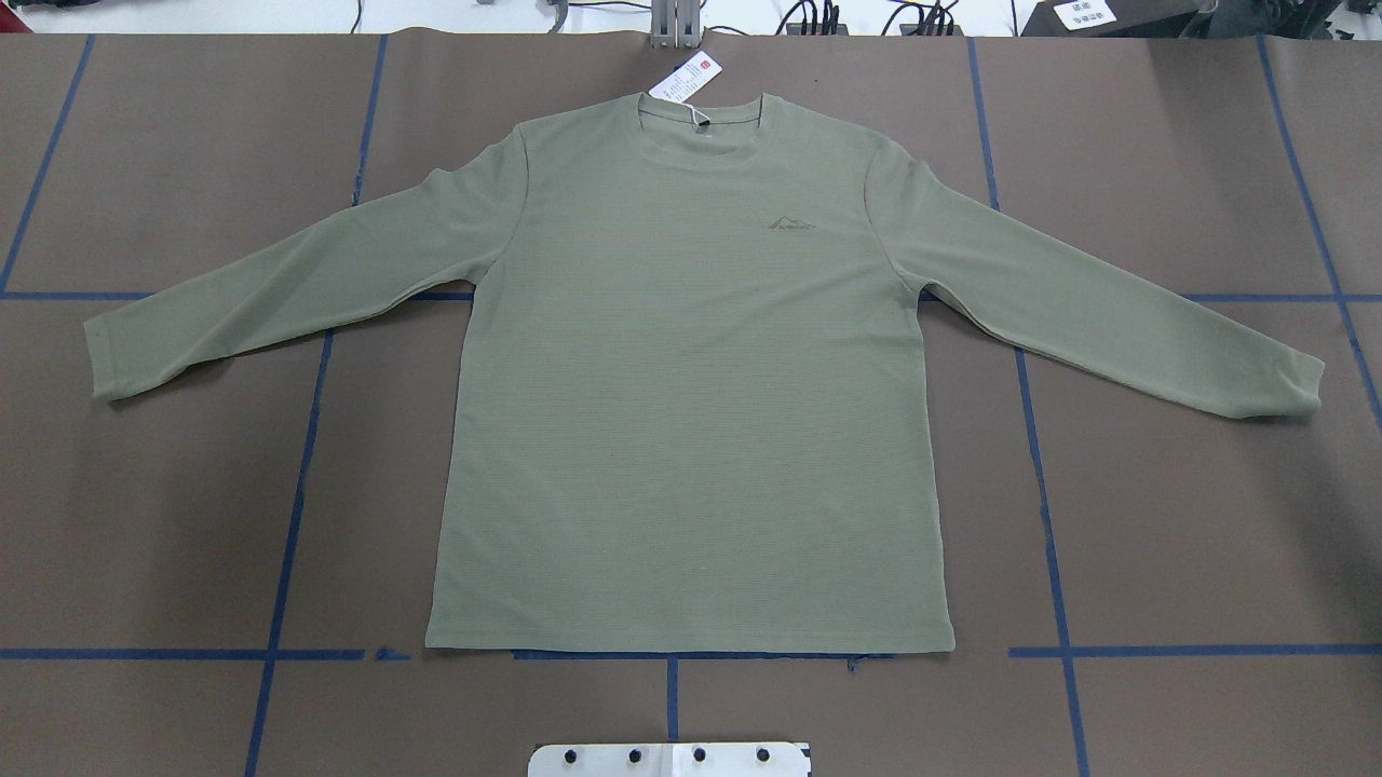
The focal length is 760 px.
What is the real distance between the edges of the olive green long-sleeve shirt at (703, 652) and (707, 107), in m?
0.67
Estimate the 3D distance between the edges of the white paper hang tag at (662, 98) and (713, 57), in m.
0.10
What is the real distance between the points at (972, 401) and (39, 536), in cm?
101.2
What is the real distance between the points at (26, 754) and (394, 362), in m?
0.50
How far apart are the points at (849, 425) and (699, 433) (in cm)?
16.8
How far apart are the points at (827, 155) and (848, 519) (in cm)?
47.1
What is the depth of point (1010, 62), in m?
1.03
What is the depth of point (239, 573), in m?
0.78
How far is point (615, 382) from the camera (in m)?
0.86
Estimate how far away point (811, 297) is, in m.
0.90
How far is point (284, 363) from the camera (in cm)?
86.3
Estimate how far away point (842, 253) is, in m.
0.92
